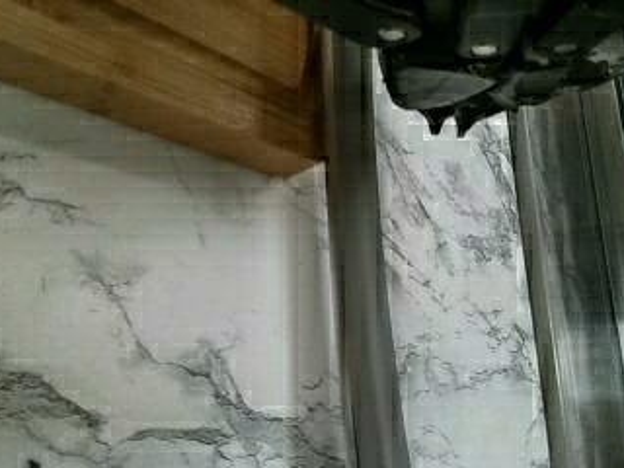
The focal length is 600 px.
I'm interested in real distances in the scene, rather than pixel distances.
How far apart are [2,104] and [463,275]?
0.198 metres

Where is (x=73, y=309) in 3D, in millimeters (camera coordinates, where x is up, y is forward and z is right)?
(-20, 161, -62)

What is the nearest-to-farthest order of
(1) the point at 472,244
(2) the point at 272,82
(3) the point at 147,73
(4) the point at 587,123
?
(3) the point at 147,73 < (2) the point at 272,82 < (1) the point at 472,244 < (4) the point at 587,123

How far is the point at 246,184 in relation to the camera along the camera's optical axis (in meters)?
0.205

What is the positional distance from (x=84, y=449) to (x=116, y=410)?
0.038ft

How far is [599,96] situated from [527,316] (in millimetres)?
128

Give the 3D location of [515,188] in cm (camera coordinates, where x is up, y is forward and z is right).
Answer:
(2.5, 32.6, 11.2)

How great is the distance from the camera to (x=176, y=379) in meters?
0.176

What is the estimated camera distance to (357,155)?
19.7cm

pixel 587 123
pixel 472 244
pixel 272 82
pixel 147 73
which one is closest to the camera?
pixel 147 73

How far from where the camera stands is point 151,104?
169 mm

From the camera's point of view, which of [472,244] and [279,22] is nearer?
[279,22]

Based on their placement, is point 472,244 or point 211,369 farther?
point 472,244

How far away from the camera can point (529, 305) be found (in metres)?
0.310

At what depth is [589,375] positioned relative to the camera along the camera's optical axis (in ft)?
0.962

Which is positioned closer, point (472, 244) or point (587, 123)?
point (472, 244)

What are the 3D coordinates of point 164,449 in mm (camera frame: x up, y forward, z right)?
(-59, 170, -40)

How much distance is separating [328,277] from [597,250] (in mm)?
166

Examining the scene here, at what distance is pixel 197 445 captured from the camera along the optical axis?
0.578ft

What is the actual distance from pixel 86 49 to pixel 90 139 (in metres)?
0.026

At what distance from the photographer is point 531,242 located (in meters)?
0.322

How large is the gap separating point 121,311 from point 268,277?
0.051 meters

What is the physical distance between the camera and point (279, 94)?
0.642 ft
